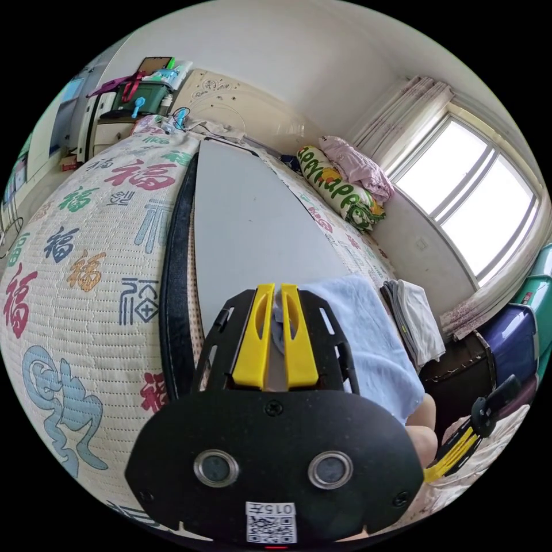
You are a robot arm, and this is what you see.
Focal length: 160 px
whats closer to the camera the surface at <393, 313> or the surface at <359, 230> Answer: surface at <393, 313>
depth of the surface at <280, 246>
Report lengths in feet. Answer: 1.9
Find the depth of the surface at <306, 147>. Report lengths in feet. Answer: 6.8
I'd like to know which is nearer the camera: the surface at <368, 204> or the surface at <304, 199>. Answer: surface at <304, 199>
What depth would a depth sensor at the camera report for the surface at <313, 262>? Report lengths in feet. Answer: 2.0
